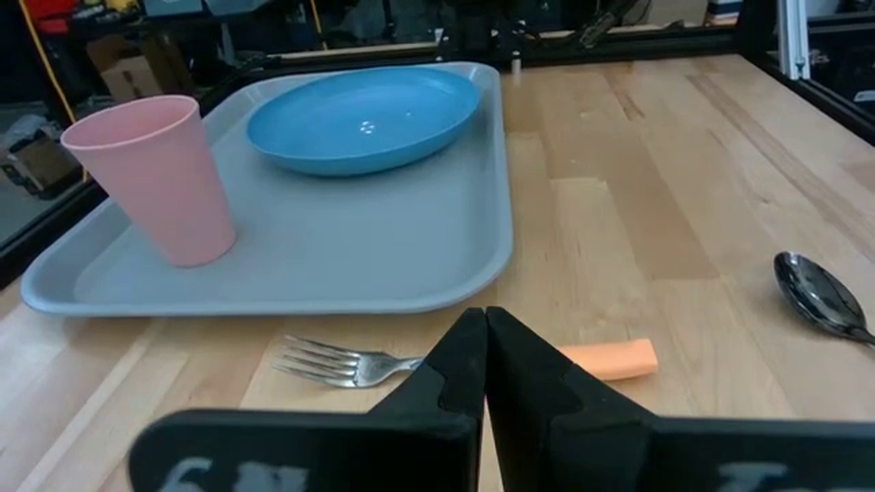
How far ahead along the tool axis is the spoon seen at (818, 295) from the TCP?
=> 12.1 centimeters
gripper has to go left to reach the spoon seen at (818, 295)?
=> no
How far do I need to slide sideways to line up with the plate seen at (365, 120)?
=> 9.8 centimeters left
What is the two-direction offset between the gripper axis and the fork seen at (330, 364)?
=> 7.4 centimeters left, 9.2 centimeters down
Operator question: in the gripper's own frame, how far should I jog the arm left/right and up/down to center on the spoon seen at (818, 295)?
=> 19.5 centimeters right, 5.0 centimeters down
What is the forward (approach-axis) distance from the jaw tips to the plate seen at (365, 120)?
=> 42.8 centimeters
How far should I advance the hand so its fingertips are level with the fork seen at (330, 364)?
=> 11.9 centimeters
